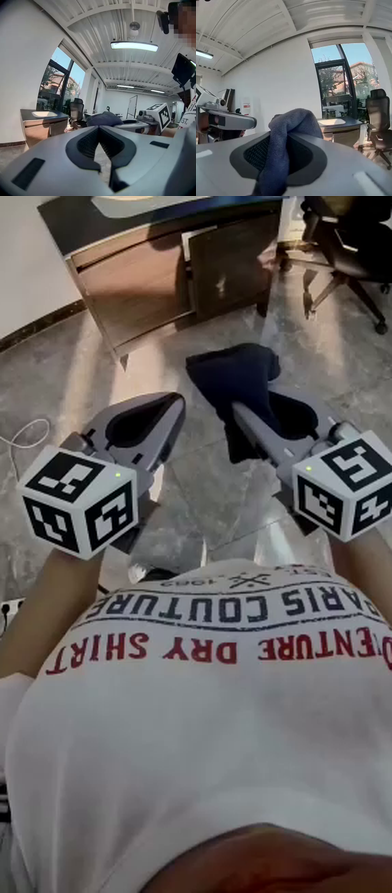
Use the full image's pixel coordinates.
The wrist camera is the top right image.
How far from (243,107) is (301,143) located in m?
1.801

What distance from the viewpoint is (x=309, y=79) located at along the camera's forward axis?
1458mm

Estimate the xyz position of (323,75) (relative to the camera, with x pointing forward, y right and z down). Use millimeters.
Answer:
(1712, 746, -549)

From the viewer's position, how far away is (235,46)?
4.699ft

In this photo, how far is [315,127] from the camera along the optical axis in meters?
0.108

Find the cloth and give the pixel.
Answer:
(277, 161)

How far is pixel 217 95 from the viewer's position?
2.177 m

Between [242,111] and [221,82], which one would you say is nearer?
[242,111]

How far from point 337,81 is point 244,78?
9.125 feet

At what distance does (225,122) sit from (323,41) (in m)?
2.302

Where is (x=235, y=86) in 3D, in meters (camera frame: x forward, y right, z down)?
(2.180, -2.248, -0.433)

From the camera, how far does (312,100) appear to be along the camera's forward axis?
4.689ft

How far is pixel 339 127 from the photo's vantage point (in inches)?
32.87

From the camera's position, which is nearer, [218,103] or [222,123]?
[222,123]

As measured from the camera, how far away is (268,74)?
5.743 feet

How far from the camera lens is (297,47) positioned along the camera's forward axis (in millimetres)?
1548

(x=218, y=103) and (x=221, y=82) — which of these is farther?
(x=221, y=82)

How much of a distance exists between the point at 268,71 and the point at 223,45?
1.680 m
